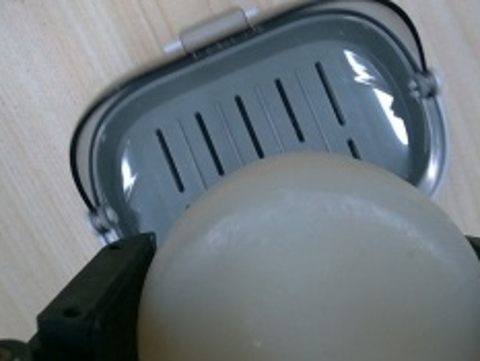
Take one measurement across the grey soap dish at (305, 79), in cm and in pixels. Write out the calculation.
Actual span ≈ 16.4 cm
Opposite edges: (72, 147), (436, 84)
Span in pixels = √((436 − 72)² + (147 − 84)²) = 369 px
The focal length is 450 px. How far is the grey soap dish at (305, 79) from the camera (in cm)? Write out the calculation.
Depth = focal length × actual span / span in pixels = 450 × 16.4 / 369 = 20.0 cm
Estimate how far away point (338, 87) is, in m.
0.195
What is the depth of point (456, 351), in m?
0.077
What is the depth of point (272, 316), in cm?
7.4
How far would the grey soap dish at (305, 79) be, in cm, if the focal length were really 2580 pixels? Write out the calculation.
Depth = focal length × actual span / span in pixels = 2580 × 16.4 / 369 = 114.7 cm
